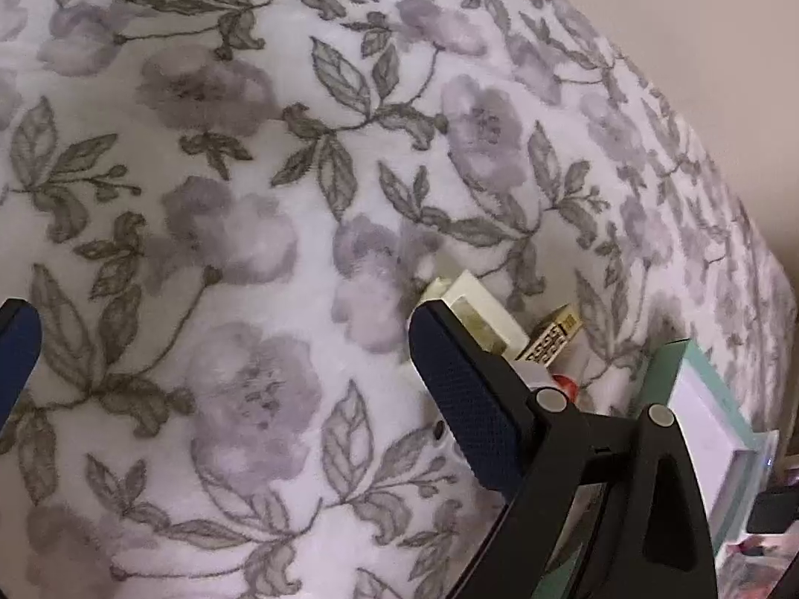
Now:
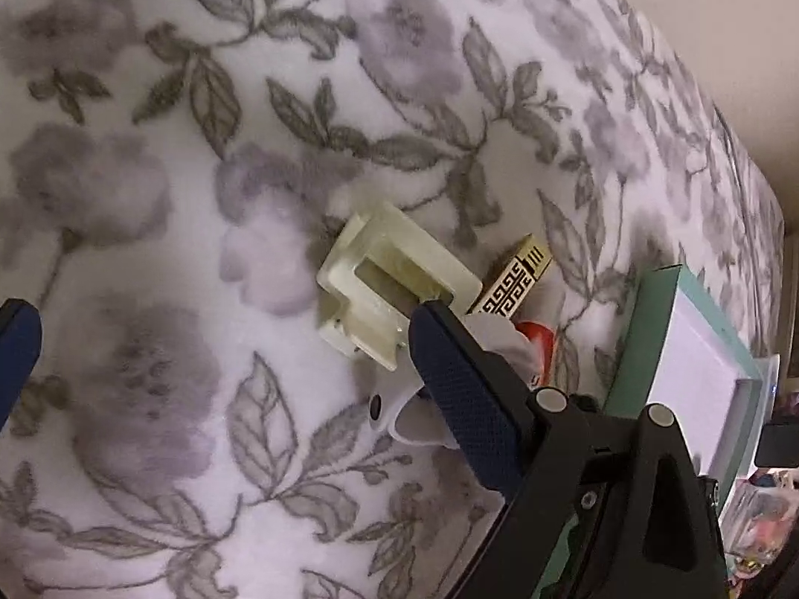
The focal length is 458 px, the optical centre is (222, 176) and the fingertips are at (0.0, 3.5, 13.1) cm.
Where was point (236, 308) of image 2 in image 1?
[341, 343]
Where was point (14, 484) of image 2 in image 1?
[125, 478]
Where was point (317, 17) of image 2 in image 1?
[418, 113]
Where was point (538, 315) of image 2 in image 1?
[567, 370]
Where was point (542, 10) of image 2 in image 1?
[595, 114]
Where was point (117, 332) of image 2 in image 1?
[243, 355]
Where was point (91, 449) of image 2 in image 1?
[206, 451]
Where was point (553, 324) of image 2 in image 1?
[578, 379]
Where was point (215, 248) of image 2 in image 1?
[329, 294]
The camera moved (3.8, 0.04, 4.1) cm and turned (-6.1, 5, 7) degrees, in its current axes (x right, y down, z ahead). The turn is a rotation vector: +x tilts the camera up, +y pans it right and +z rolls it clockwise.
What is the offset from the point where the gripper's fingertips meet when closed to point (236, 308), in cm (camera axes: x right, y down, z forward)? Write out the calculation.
Same point in image 1: (341, 343)
Lens distortion: too large to triangulate
Estimated depth: about 15.9 cm
Right of the camera = (x - centre x) * depth / focal length = (236 - 222) * 15.9 / 458 = 0.5 cm
Down from the camera = (y - centre y) * depth / focal length = (308 - 176) * 15.9 / 458 = 4.6 cm
From the fingertips = (right, down, depth) - fingertips = (0.5, 4.6, 15.9) - (0.0, 3.5, 13.1) = (0.5, 1.1, 2.8) cm
Between the fingers? no
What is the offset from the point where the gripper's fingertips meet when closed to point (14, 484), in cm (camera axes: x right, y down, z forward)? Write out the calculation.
Same point in image 1: (125, 478)
Lens distortion: too large to triangulate
Estimated depth: about 13.1 cm
Right of the camera: about -7.8 cm
Down from the camera: about 11.6 cm
From the fingertips = (right, down, depth) - fingertips = (-7.8, 11.6, 13.1) - (0.0, 3.5, 13.1) = (-7.8, 8.1, 0.0) cm
Between the fingers? no
